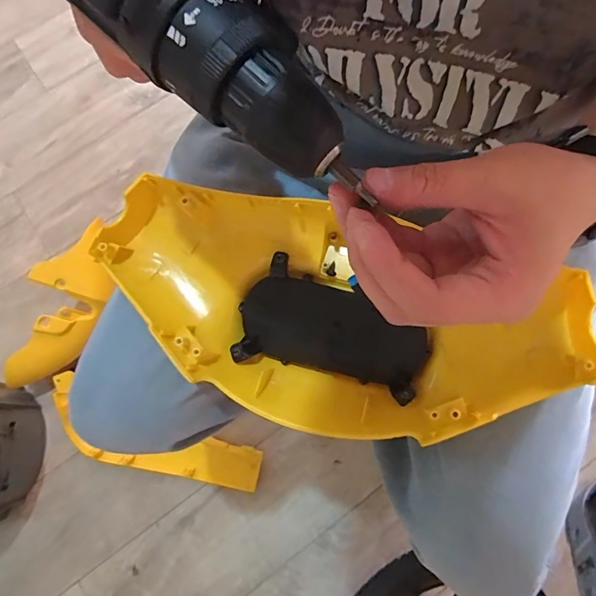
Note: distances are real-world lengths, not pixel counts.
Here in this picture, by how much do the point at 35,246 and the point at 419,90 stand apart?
0.958 metres

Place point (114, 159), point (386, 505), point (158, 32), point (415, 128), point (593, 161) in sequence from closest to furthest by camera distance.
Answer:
1. point (158, 32)
2. point (593, 161)
3. point (415, 128)
4. point (386, 505)
5. point (114, 159)

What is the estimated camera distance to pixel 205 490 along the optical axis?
80.4 centimetres

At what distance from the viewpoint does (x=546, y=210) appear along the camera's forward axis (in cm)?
16.6

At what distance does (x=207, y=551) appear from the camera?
0.776 m

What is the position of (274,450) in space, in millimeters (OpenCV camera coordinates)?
(-35, 283, 787)

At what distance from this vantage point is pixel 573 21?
22.6 centimetres

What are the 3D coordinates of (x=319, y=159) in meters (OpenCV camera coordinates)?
(0.010, -0.057, 0.168)

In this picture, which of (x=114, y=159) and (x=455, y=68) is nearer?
(x=455, y=68)

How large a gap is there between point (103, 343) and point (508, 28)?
387 millimetres

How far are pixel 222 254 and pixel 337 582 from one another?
0.643 meters

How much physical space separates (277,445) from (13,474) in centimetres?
44.8

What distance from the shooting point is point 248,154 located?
1.225ft

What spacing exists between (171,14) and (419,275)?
13.3cm

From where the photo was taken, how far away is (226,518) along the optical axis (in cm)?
78.1

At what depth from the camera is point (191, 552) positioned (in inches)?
30.74

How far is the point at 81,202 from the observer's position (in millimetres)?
1005

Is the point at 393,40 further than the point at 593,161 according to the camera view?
Yes

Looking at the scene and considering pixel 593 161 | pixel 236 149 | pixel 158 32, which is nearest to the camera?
pixel 158 32

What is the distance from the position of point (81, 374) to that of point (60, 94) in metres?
1.003

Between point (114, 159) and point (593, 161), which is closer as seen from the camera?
point (593, 161)

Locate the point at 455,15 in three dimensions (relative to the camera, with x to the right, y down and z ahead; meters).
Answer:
(0.109, -0.193, 0.262)

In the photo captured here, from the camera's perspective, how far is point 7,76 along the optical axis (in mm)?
1142
